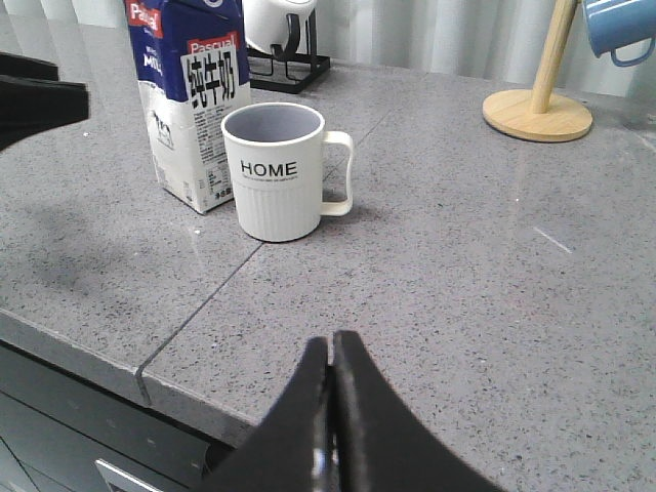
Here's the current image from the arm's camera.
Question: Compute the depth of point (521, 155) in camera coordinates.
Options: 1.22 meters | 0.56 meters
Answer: 0.56 meters

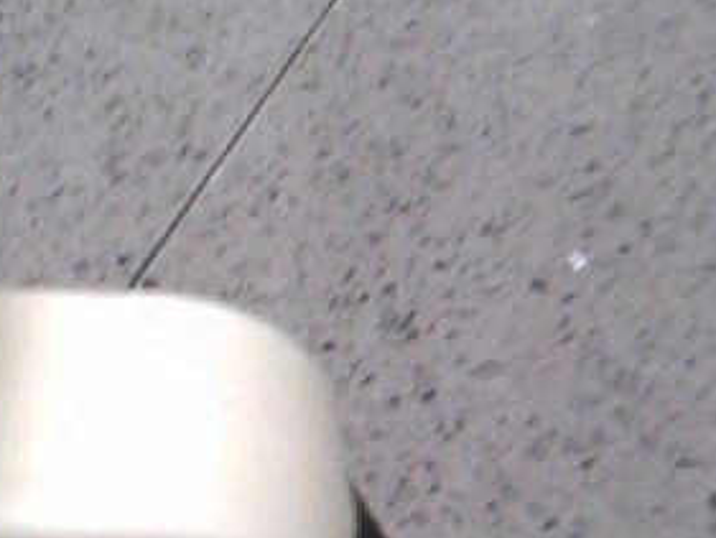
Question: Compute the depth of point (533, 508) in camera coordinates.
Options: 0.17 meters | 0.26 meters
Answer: 0.17 meters

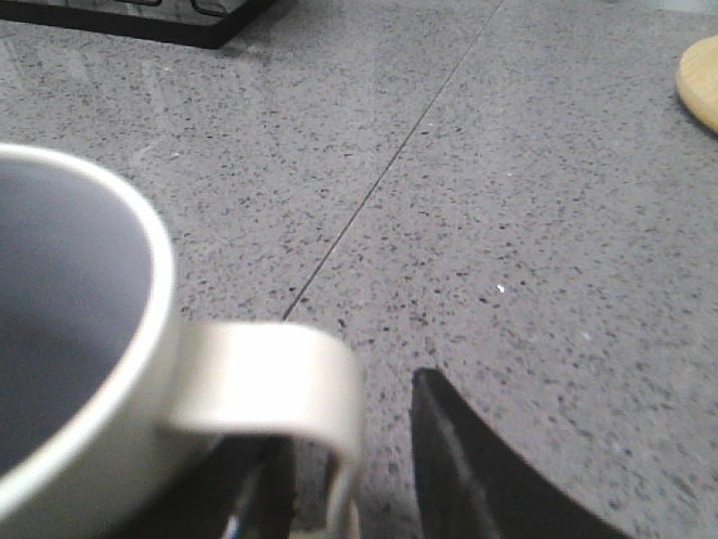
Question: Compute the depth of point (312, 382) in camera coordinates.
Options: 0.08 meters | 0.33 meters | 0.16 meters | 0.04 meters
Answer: 0.08 meters

